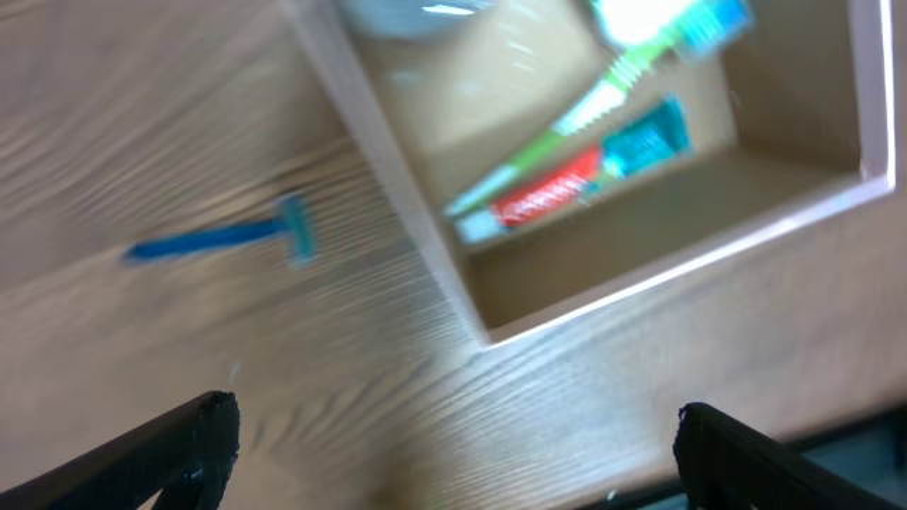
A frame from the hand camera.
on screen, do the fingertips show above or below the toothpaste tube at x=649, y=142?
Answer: below
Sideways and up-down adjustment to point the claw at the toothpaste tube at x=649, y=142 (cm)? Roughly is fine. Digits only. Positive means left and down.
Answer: [-12, -1]
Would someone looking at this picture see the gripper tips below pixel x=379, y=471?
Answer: no
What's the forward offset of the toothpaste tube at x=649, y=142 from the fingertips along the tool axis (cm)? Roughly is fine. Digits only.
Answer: 20
